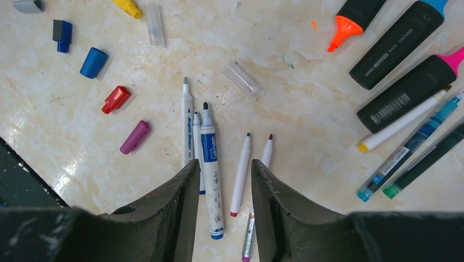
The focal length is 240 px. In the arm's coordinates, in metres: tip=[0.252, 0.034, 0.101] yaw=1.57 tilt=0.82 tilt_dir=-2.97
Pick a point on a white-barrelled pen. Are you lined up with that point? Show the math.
White-barrelled pen: pixel (236, 203)
Where the gripper would land if lowered vertically: (242, 148)
Offset right in the picture ≈ -0.006 m
Offset up in the picture ≈ -0.056 m
Picture right, in the arm's axes = (cos(yaw), sin(yaw)) = (cos(1.57), sin(1.57)) = (0.001, 1.000)
Picture up, in the arm's axes = (-sin(yaw), cos(yaw)) = (-1.000, 0.001)
Move = offset right * picture right + offset up * picture up = -0.006 * (0.001, 1.000) + (-0.056) * (-1.000, 0.001) = (0.056, -0.006) m
Target = tip + move = (0.252, 0.034) + (0.056, -0.006) = (0.308, 0.028) m
Distance to move = sqrt(0.056^2 + (-0.006)^2) = 0.056 m
Lined up (within 0.02 m)? 0.056 >= 0.02, so no
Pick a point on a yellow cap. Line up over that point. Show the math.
Yellow cap: pixel (363, 148)
Where the gripper would land if lowered vertically: (242, 148)
Offset right in the picture ≈ 0.109 m
Offset up in the picture ≈ 0.003 m
Picture right, in the arm's axes = (cos(yaw), sin(yaw)) = (cos(1.57), sin(1.57)) = (0.001, 1.000)
Picture up, in the arm's axes = (-sin(yaw), cos(yaw)) = (-1.000, 0.001)
Move = offset right * picture right + offset up * picture up = 0.109 * (0.001, 1.000) + 0.003 * (-1.000, 0.001) = (-0.003, 0.109) m
Target = tip + move = (0.252, 0.034) + (-0.003, 0.109) = (0.249, 0.143) m
Distance to move = sqrt((-0.003)^2 + 0.109^2) = 0.109 m
Lined up before moving (within 0.02 m)? 0.109 >= 0.02, so no
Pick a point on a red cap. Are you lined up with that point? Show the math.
Red cap: pixel (120, 95)
Where the gripper would land if lowered vertically: (242, 148)
Offset right in the picture ≈ -0.130 m
Offset up in the picture ≈ 0.052 m
Picture right, in the arm's axes = (cos(yaw), sin(yaw)) = (cos(1.57), sin(1.57)) = (0.001, 1.000)
Picture up, in the arm's axes = (-sin(yaw), cos(yaw)) = (-1.000, 0.001)
Move = offset right * picture right + offset up * picture up = -0.130 * (0.001, 1.000) + 0.052 * (-1.000, 0.001) = (-0.052, -0.130) m
Target = tip + move = (0.252, 0.034) + (-0.052, -0.130) = (0.200, -0.096) m
Distance to move = sqrt((-0.052)^2 + (-0.130)^2) = 0.140 m
Lined up (within 0.02 m)? 0.140 >= 0.02, so no
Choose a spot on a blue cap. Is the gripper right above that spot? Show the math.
Blue cap: pixel (97, 57)
Where the gripper would land if lowered vertically: (242, 148)
Offset right in the picture ≈ -0.156 m
Offset up in the picture ≈ 0.092 m
Picture right, in the arm's axes = (cos(yaw), sin(yaw)) = (cos(1.57), sin(1.57)) = (0.001, 1.000)
Picture up, in the arm's axes = (-sin(yaw), cos(yaw)) = (-1.000, 0.001)
Move = offset right * picture right + offset up * picture up = -0.156 * (0.001, 1.000) + 0.092 * (-1.000, 0.001) = (-0.092, -0.156) m
Target = tip + move = (0.252, 0.034) + (-0.092, -0.156) = (0.160, -0.122) m
Distance to move = sqrt((-0.092)^2 + (-0.156)^2) = 0.181 m
Lined up (within 0.02 m)? 0.181 >= 0.02, so no
